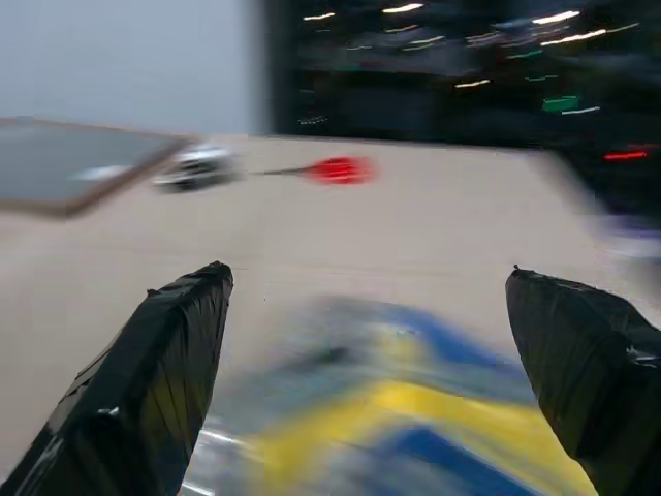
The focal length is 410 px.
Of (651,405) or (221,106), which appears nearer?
(651,405)

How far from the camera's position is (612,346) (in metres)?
0.064

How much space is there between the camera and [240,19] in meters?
0.803

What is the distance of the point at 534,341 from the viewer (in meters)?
0.087

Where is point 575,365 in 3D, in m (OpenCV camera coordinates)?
(0.045, 0.021, 0.072)

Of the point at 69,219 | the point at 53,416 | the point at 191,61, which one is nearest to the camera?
the point at 53,416

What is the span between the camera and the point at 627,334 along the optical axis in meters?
0.064

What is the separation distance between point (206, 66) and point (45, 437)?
2.869ft

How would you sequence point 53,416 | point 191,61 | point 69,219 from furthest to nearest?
1. point 191,61
2. point 69,219
3. point 53,416

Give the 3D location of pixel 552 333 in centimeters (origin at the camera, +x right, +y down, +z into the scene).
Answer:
(4.5, 1.7, 8.0)

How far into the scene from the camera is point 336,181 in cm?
54.3

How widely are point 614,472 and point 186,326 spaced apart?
0.245 feet

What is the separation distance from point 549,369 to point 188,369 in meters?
0.070

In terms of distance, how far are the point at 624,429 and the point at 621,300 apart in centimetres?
2.3

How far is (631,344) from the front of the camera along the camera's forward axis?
0.204ft

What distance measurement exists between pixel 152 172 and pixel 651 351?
59.3 centimetres

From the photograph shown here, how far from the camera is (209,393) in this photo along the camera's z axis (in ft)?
0.276

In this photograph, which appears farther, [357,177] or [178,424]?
[357,177]

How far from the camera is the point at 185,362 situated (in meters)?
0.071

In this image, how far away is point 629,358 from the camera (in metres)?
0.061

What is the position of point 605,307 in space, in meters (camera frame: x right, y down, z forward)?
(0.050, 0.010, 0.072)

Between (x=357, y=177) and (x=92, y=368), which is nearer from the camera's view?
(x=92, y=368)
